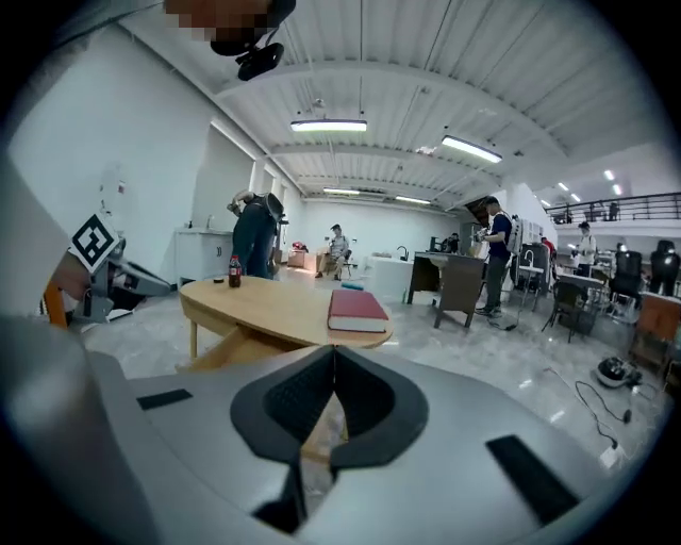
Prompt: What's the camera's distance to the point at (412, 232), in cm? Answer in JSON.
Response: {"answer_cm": 486.8}

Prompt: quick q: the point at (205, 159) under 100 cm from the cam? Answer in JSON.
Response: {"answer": false}

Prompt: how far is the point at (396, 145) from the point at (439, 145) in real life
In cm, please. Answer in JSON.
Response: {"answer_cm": 87.7}

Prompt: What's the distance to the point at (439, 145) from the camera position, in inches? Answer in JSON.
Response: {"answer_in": 93.7}

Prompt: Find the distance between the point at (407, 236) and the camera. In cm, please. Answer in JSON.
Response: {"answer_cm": 491.7}

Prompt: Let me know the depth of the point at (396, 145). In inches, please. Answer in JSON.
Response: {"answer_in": 107.4}

